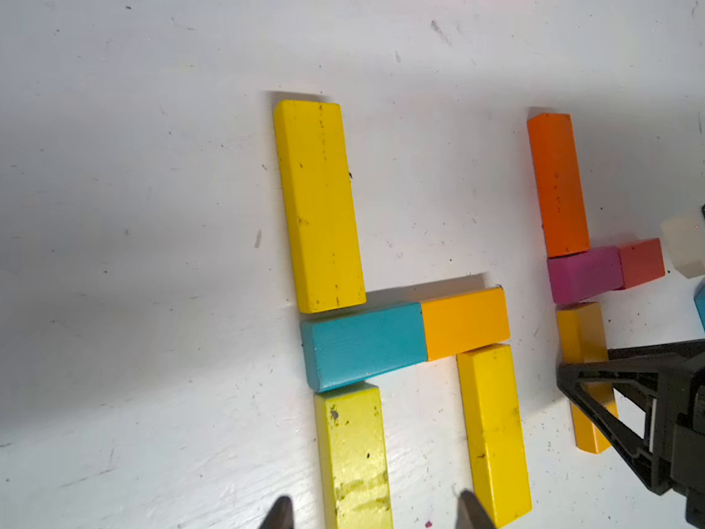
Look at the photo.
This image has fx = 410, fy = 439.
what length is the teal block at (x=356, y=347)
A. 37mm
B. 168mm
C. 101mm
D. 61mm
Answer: D
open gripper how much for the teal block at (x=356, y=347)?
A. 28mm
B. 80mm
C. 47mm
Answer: A
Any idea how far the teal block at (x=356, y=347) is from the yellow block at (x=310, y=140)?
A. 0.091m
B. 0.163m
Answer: A
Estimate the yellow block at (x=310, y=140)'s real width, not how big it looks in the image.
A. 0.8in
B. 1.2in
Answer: B
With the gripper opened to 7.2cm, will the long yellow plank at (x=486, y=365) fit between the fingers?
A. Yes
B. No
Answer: A
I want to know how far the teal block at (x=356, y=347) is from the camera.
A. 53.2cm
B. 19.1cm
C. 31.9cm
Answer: B
